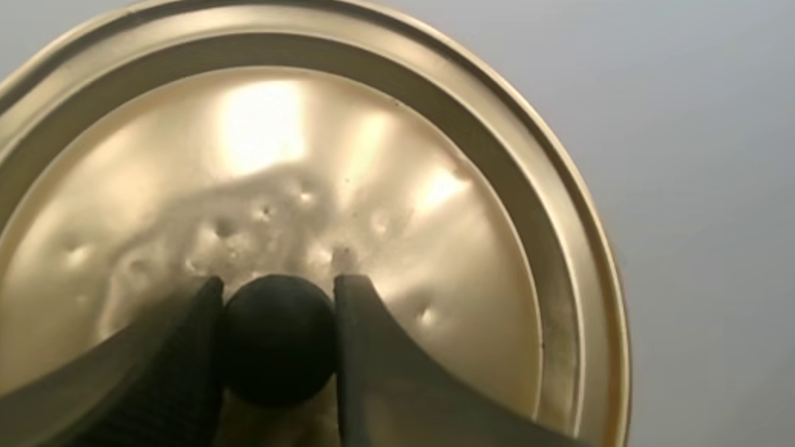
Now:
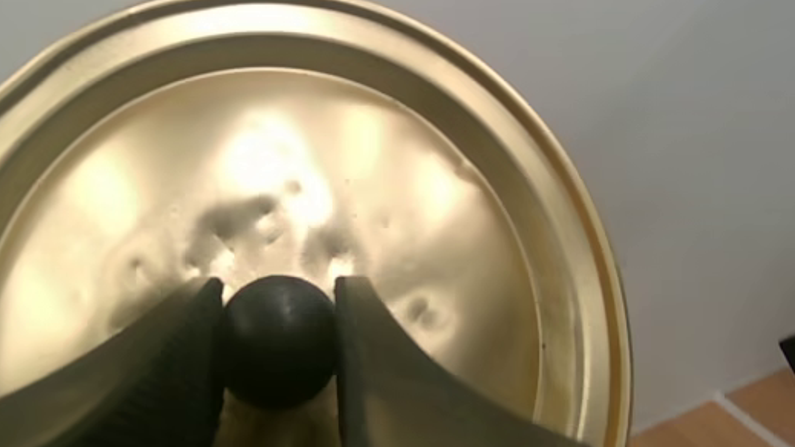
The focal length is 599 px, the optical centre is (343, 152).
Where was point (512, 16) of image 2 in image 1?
[653, 279]
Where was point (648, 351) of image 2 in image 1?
out of view
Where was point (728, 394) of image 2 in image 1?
out of view
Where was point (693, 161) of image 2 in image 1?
out of view
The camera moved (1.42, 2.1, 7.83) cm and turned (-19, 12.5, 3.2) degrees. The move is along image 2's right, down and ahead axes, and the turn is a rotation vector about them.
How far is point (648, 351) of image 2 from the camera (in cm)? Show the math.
Same point in image 1: out of view, so can't triangulate
Depth ≈ 53.7 cm
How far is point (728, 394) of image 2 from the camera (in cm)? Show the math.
Same point in image 1: out of view, so can't triangulate
Depth ≈ 59.0 cm
